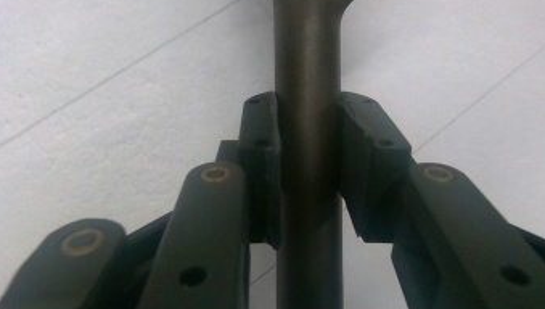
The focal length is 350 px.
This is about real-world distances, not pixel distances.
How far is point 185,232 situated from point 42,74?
0.105 meters

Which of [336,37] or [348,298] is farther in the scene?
[348,298]

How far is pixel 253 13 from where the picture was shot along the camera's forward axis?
140mm

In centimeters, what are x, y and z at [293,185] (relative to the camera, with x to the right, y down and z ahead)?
(0.6, 0.9, 9.9)

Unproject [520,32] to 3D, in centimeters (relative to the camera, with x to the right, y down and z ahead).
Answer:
(11.3, -5.5, 15.4)

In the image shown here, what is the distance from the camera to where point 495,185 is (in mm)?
146

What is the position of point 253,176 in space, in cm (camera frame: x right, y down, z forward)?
(-0.4, 0.5, 8.2)

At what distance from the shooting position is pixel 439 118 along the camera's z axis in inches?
5.73

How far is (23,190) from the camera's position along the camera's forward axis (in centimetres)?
12.4

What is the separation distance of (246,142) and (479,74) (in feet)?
0.400

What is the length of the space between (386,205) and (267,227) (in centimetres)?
2.9

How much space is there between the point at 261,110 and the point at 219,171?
0.027m

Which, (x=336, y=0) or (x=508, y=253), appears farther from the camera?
(x=336, y=0)

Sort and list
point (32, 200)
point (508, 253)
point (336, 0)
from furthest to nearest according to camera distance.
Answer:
point (32, 200) > point (336, 0) > point (508, 253)

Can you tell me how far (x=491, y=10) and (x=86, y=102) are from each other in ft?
0.574

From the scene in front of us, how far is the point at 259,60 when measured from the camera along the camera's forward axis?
13.9 centimetres

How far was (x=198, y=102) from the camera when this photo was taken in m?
0.134

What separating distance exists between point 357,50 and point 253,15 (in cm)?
4.5

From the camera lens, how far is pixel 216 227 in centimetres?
6.2

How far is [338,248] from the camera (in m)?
0.103

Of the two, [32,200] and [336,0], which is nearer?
[336,0]

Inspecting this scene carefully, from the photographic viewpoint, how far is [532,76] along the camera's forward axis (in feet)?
0.501

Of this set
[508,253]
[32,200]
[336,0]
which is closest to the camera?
[508,253]
